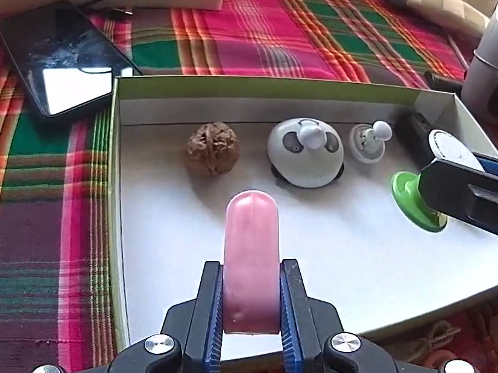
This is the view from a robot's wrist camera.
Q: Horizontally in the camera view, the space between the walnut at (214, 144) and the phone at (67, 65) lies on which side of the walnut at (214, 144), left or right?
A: Left
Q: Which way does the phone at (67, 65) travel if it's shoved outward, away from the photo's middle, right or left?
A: Left
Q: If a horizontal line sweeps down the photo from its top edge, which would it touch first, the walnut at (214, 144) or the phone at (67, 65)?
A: The phone
